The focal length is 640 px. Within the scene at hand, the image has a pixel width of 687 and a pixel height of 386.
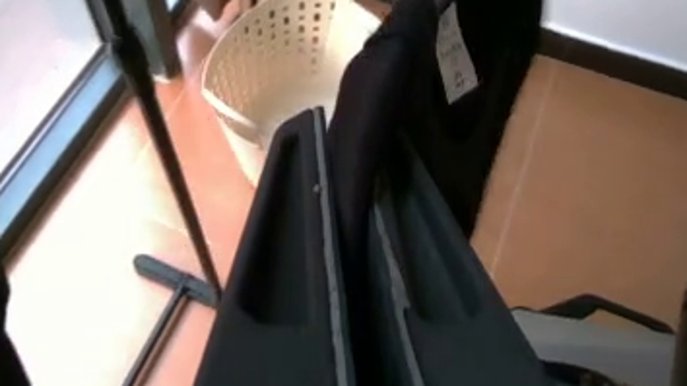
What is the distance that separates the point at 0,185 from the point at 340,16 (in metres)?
0.815

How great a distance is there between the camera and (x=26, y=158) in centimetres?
133.1

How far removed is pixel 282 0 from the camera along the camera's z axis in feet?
4.243

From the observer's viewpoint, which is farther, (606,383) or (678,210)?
(678,210)

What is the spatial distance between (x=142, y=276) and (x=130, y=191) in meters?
0.214

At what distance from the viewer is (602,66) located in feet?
5.343

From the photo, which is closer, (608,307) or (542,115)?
(608,307)

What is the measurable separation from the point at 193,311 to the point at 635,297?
3.027 ft

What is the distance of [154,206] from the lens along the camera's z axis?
1401mm

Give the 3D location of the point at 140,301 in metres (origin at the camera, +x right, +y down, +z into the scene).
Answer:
(-0.426, 0.228, 1.297)

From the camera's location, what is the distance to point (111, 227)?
4.501 ft

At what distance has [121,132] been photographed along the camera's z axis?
1.491 metres

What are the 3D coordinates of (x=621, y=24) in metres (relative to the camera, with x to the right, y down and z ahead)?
(0.663, -0.406, 1.537)

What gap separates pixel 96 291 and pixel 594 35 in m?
1.324

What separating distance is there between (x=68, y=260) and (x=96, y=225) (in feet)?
0.312

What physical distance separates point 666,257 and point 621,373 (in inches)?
19.47

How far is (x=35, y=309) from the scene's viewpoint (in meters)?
1.277

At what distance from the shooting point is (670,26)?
1.496m

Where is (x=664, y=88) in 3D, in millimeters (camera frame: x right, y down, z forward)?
(795, -263, 1612)

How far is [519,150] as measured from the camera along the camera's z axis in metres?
1.528
